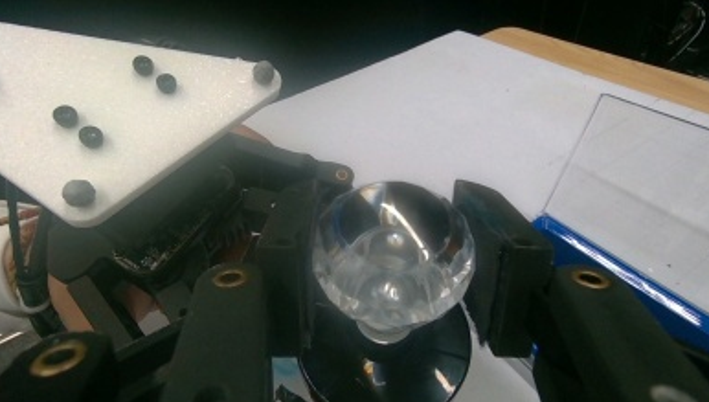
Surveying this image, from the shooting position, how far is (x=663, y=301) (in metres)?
0.210

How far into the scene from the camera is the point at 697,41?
155.8 centimetres

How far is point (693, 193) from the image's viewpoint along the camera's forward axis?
20.6 centimetres

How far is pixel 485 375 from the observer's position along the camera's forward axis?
210 millimetres

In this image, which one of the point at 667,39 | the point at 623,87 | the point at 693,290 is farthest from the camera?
the point at 667,39

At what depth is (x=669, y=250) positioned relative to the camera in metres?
0.252

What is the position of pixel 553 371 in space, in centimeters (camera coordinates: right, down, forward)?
(3.4, 3.0, 6.9)

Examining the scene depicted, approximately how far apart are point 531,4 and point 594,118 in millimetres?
1329

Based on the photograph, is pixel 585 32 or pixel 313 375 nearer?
pixel 313 375

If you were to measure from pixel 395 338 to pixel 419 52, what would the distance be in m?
0.497

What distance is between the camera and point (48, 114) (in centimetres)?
8.8

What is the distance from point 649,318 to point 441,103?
38.5cm

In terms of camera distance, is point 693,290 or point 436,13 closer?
point 693,290

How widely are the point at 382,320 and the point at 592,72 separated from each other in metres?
0.498

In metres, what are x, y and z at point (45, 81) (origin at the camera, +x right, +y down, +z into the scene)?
(-0.071, -0.027, 0.090)

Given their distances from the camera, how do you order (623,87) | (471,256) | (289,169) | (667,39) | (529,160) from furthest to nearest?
(667,39) → (623,87) → (529,160) → (289,169) → (471,256)

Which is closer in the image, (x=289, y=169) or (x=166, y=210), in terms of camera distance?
(x=166, y=210)

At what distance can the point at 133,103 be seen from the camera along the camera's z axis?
0.094 m

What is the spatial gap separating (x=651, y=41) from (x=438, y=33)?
0.843m

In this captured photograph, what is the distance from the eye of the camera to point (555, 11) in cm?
131.7

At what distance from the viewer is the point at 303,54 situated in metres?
1.134

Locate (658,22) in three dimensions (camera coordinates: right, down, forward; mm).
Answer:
(1136, -666, 1484)

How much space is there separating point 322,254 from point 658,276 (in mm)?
249
